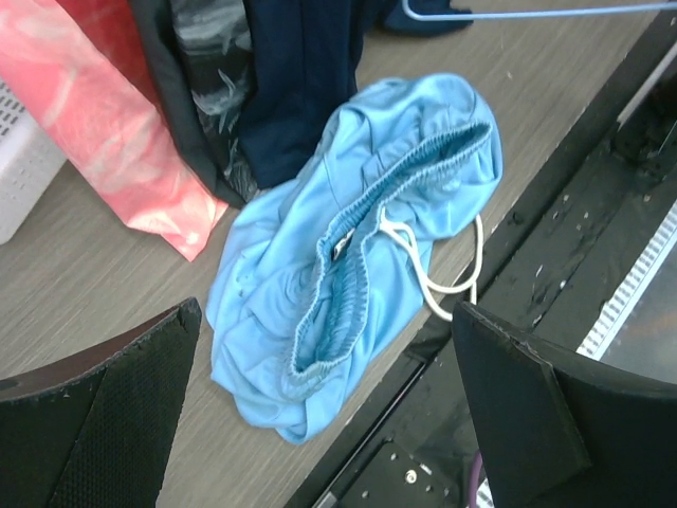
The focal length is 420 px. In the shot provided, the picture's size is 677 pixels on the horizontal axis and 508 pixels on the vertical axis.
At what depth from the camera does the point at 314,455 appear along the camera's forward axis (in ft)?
1.237

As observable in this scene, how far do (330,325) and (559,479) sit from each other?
0.285m

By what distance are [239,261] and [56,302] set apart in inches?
7.72

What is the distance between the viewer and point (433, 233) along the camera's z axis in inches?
16.40

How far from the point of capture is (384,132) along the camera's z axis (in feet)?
1.339

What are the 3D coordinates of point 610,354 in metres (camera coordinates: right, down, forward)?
(0.272, 0.098, 0.412)

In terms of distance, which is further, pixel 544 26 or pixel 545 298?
pixel 544 26

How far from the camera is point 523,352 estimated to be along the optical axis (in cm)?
9.5

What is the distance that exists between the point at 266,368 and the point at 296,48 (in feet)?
0.829

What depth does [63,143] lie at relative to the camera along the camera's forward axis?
0.270 metres

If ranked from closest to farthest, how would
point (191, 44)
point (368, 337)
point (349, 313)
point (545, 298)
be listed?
point (191, 44)
point (349, 313)
point (368, 337)
point (545, 298)

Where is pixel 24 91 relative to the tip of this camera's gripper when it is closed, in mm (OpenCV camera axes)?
(-175, -111, 83)

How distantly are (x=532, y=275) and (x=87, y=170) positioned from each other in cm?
41.7

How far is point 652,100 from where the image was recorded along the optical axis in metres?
0.491

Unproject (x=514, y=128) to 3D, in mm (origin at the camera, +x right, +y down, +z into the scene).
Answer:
(205, -150, 484)

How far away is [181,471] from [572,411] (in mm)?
381

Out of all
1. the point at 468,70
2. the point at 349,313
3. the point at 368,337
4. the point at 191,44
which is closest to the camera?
the point at 191,44

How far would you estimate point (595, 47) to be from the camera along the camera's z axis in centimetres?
52.4

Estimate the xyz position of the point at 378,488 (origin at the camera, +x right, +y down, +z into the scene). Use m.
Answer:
(0.035, 0.207, 0.367)

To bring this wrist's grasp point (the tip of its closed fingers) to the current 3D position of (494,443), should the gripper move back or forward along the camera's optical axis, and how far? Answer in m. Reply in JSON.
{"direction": "back", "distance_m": 0.038}

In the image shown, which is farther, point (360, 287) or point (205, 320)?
point (205, 320)

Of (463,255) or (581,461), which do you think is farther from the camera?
(463,255)

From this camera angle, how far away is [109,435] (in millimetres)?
86

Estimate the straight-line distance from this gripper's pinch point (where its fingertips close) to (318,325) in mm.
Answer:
235

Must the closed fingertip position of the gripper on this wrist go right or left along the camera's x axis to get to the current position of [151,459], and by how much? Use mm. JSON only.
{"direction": "left", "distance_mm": 45}

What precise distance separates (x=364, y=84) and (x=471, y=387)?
0.436 metres

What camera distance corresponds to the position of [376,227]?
1.138 ft
